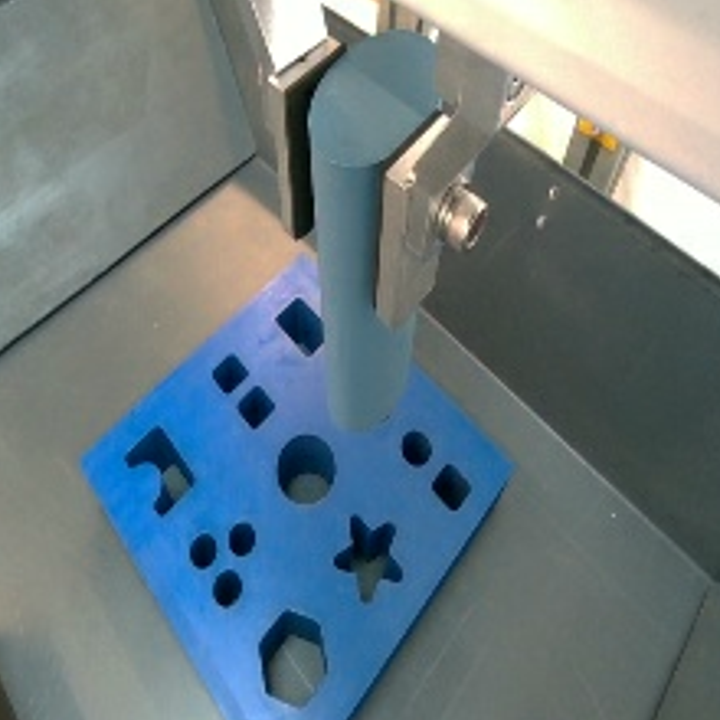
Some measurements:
(1) nearer the camera? the blue board seen at column 312, row 561 or the peg seen at column 355, row 319
Solution: the peg
(2) As seen in the photo, which lies farther from the camera: the surface at column 207, row 702 or the surface at column 522, row 394?
Solution: the surface at column 522, row 394
(3) Is the gap between the camera and the surface at column 430, row 711 smaller than 49 cm?
Solution: yes
